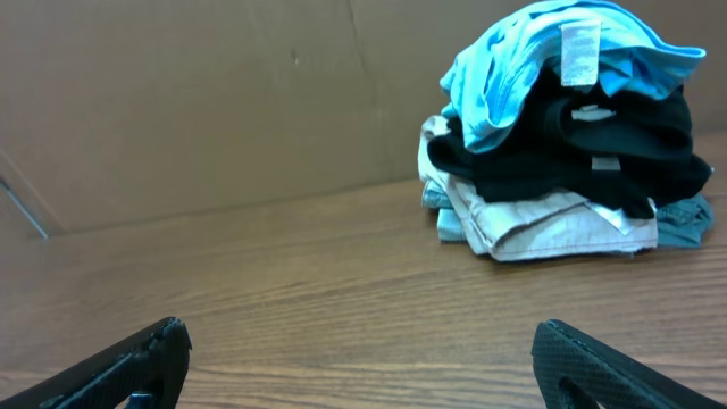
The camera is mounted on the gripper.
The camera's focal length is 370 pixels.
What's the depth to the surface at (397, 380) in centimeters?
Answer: 29.3
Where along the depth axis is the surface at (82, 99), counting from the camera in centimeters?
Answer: 66.2
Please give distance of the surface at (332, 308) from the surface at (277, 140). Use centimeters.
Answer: 35.2
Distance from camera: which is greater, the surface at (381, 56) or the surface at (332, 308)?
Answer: surface at (381, 56)
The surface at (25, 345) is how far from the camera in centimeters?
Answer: 48.0
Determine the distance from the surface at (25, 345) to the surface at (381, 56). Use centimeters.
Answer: 62.3
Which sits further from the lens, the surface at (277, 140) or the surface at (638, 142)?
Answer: surface at (277, 140)
